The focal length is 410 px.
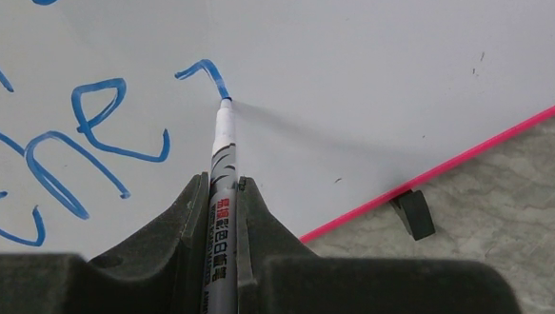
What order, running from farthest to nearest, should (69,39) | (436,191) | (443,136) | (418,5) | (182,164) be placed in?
1. (436,191)
2. (443,136)
3. (182,164)
4. (418,5)
5. (69,39)

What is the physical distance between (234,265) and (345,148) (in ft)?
0.42

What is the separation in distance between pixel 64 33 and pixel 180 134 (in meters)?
0.07

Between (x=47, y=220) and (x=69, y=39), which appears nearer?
(x=69, y=39)

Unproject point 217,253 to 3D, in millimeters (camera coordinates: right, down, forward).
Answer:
(-16, 25, 106)

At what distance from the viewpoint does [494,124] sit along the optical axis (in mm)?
235

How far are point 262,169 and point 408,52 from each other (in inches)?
3.52

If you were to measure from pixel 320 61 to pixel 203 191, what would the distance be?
89 mm

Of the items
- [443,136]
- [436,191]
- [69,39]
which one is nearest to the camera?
[69,39]

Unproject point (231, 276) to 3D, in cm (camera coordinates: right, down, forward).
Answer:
(-1.1, 2.8, 9.9)

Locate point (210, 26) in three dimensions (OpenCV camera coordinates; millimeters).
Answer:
(-27, -52, 159)

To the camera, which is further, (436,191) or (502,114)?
(436,191)

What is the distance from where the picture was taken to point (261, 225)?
0.10 metres

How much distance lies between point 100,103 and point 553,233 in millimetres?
258

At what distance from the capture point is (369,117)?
20.9cm

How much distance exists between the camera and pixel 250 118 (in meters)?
0.19

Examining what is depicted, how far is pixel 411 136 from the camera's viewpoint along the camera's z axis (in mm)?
224

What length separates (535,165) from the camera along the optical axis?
0.26 metres

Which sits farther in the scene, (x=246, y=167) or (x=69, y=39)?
(x=246, y=167)

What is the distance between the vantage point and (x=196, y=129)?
189 mm

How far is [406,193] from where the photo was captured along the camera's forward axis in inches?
9.84

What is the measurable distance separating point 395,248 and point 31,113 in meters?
0.22

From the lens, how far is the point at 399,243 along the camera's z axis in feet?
0.88
